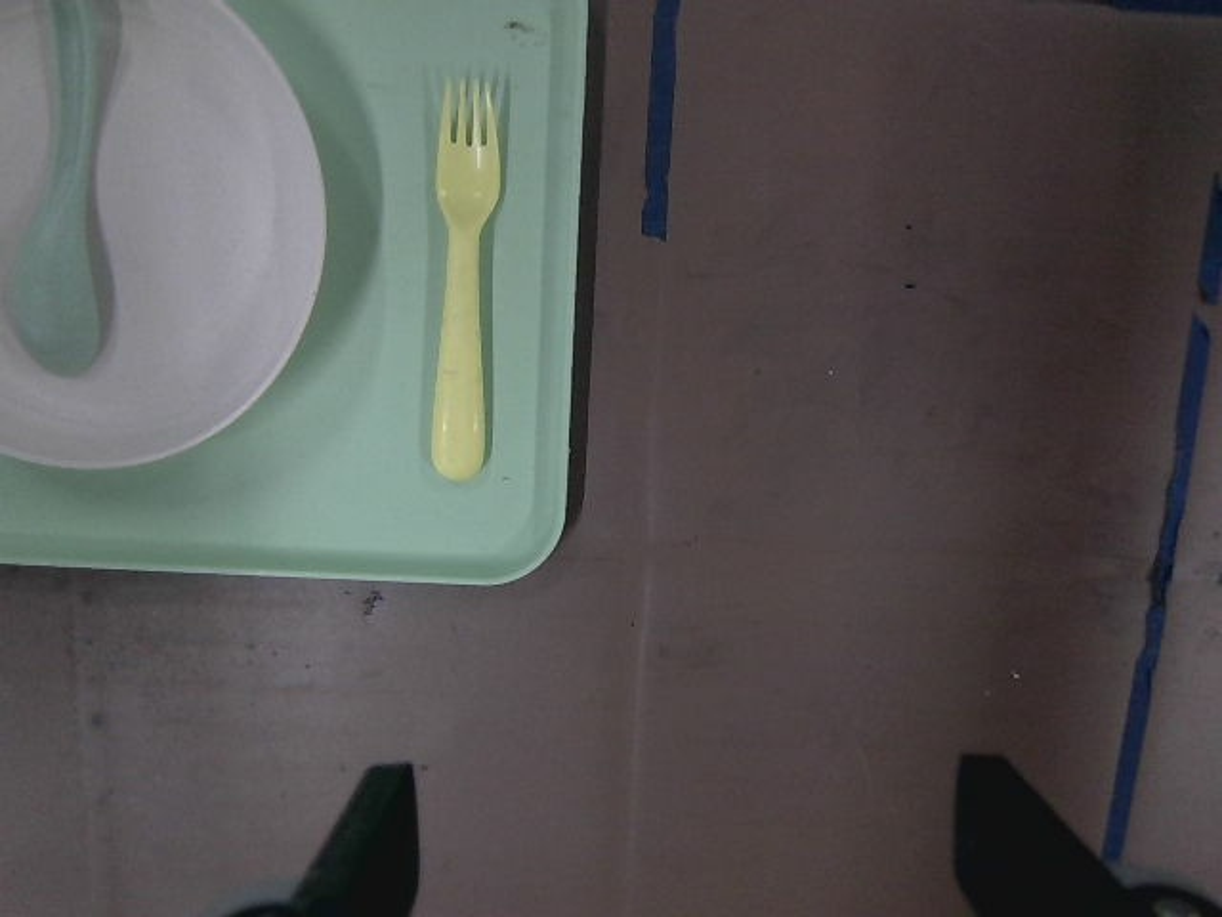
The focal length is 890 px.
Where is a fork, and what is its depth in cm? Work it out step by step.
Position in the image: (468, 148)
Opposite edges: (463, 480), (469, 81)
Apparent span = sqrt((469 - 463)^2 + (480 - 81)^2) = 399 px
True span: about 16.0 cm
Distance = focal length * true span / apparent span = 890 * 16.0 / 399 = 35.7 cm
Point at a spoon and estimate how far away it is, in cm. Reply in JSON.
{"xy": [52, 295], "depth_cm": 35.8}
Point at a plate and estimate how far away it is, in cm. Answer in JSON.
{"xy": [210, 176], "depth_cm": 35.3}
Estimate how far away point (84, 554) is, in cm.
37.9
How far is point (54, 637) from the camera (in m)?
0.388
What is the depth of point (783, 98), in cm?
35.5
